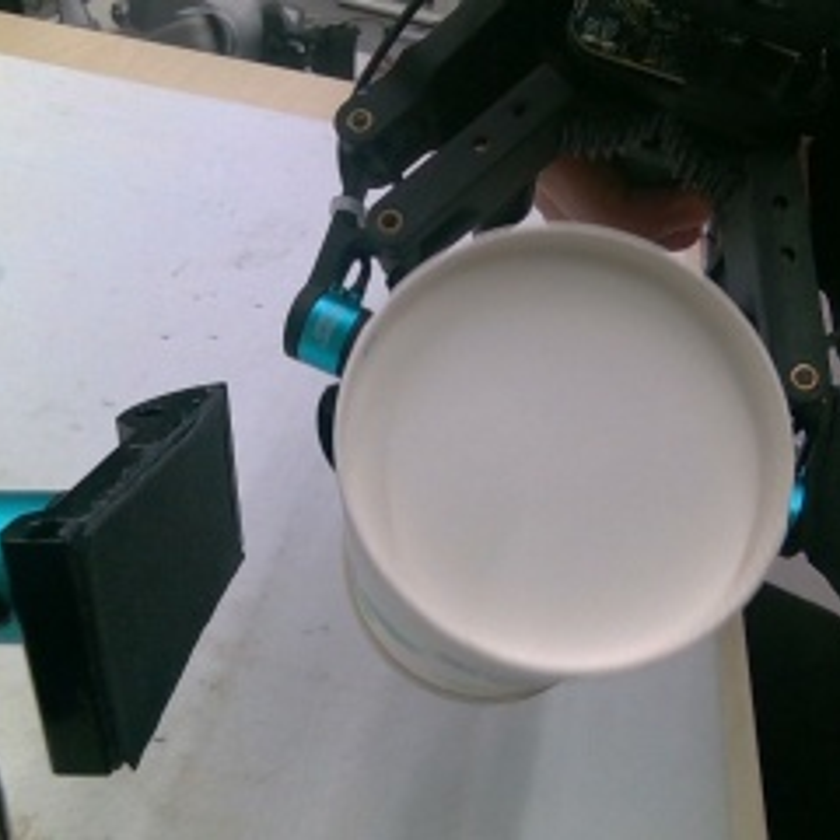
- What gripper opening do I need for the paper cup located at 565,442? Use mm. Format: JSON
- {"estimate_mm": 53}
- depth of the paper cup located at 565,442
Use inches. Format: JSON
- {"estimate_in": 4}
